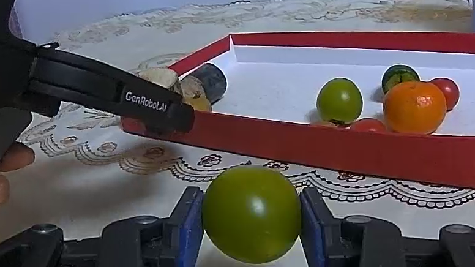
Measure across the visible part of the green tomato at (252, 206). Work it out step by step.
Actual span ≈ 2.9 cm
Opposite edges: (246, 262), (257, 166)
Apparent span = sqrt((257 - 246)^2 + (262 - 166)^2) = 97 px
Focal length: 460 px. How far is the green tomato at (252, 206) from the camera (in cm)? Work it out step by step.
Distance from the camera = focal length * actual span / apparent span = 460 * 2.9 / 97 = 13.8 cm
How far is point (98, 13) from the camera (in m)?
1.339
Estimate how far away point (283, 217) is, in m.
0.128
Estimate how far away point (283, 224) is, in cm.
12.8
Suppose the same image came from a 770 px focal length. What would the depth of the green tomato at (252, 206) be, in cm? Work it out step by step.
Distance from the camera = focal length * actual span / apparent span = 770 * 2.9 / 97 = 23.0 cm
